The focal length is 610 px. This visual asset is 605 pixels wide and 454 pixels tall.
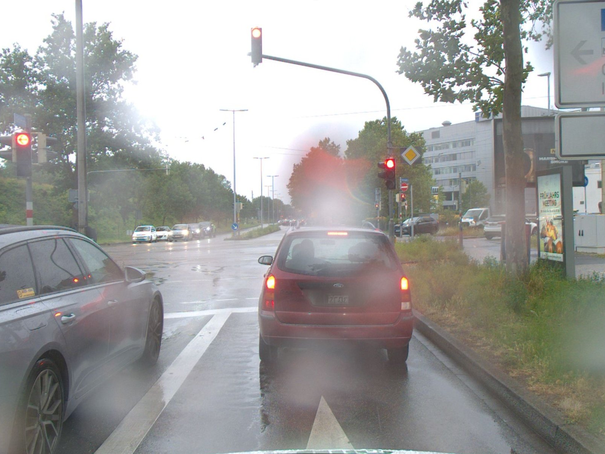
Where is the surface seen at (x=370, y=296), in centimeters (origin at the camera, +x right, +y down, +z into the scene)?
(68, 66, 607)

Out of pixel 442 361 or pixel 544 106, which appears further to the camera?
pixel 544 106

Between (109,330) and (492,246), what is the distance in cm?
439

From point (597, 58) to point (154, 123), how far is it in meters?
62.8

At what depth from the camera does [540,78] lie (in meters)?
6.88

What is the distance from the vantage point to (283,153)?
6176mm

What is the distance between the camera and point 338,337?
5996mm

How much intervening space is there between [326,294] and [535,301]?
466 centimetres

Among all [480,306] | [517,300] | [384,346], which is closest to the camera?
[384,346]

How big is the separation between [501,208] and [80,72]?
1156cm

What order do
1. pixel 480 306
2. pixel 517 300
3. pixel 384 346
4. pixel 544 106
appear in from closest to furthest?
1. pixel 384 346
2. pixel 544 106
3. pixel 517 300
4. pixel 480 306

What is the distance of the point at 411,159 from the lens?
16.7m

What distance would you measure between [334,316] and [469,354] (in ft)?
5.80

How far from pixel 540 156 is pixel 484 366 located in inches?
94.2

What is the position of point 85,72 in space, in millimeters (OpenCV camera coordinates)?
(-5308, -3585, 14997)

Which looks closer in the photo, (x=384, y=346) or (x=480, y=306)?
(x=384, y=346)

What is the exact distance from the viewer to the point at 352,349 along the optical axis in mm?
6051

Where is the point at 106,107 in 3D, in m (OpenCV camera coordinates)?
(-20.19, -11.71, 63.26)

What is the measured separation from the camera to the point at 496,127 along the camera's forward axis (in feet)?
23.1

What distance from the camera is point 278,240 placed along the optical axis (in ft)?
20.2

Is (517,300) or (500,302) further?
(500,302)

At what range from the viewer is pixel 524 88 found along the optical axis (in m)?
6.95

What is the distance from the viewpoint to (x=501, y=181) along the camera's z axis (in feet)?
23.0
